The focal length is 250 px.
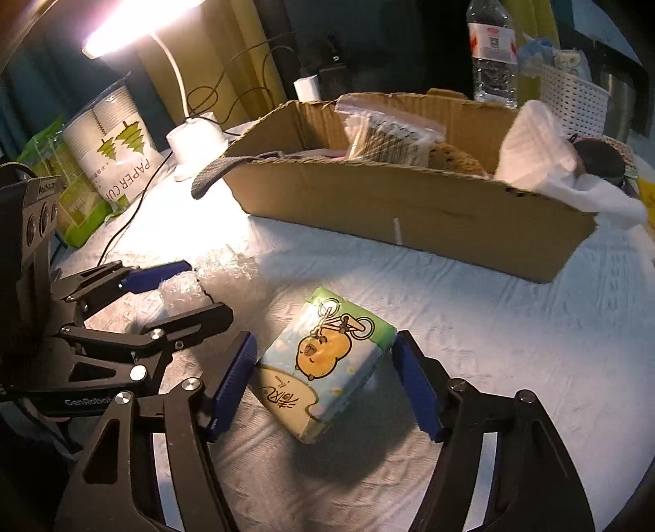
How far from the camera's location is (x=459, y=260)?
5.68 inches

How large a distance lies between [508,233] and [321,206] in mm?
116

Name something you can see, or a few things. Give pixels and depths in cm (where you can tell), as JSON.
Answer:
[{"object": "lit desk lamp", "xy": [135, 24]}, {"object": "tissue pack", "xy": [327, 364], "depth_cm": 10.1}, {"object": "white cloth", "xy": [540, 155]}, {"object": "cardboard box", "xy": [409, 204], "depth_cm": 12.5}]

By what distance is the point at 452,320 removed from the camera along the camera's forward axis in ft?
0.41

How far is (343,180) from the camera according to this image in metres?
0.13

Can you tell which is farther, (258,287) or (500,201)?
(258,287)

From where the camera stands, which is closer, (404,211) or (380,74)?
(404,211)

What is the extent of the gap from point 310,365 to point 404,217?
93 millimetres

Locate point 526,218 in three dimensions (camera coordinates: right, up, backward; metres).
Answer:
(0.096, 0.023, -0.089)

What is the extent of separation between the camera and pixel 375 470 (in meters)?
0.09

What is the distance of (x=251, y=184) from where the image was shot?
6.93 inches

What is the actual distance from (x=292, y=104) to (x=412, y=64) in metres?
0.49

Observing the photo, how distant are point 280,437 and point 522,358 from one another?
0.13 m

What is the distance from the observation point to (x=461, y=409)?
61 mm

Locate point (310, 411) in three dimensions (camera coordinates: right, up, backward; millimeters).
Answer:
(-5, -58, -91)

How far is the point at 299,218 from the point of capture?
194 millimetres

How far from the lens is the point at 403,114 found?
0.516 ft

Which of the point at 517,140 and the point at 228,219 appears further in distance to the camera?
the point at 228,219
